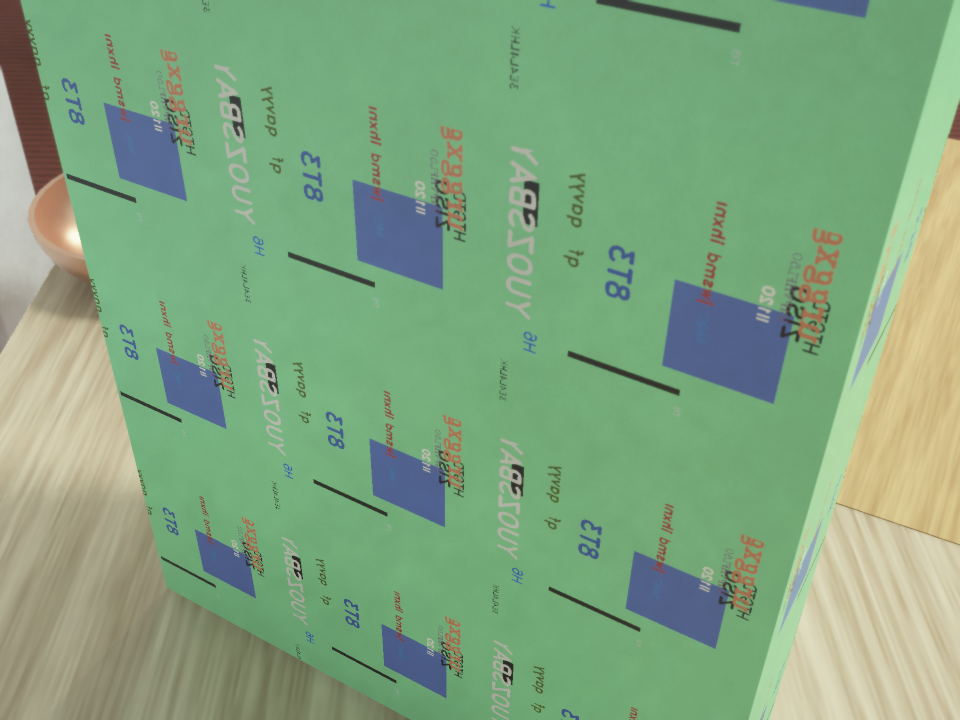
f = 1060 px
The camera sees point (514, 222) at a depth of 22 centimeters.
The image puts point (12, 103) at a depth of 241 centimeters.
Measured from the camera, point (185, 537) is 36 centimeters away.
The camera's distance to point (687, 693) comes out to 27 centimeters.
